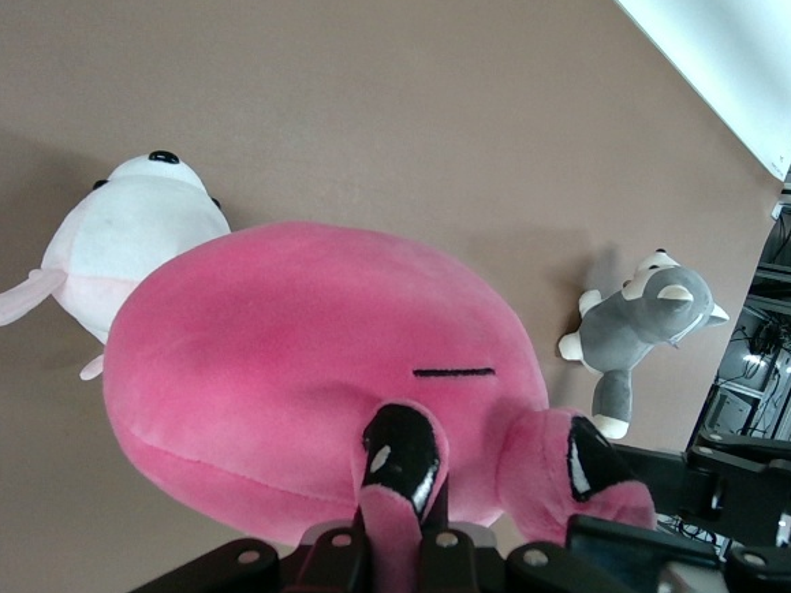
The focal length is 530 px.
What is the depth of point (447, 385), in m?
0.174
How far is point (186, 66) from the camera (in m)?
0.415
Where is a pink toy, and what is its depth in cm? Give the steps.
Pixel: (303, 370)
Endpoints: (235, 525), (514, 315)
Apparent size = √((514 − 235)² + (525 − 315)²) = 349 px
Physical size ≈ 11.5 cm
Depth = focal length × physical size ÷ apparent size = 530 × 11.5 ÷ 349 = 17.5 cm
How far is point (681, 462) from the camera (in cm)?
27.7
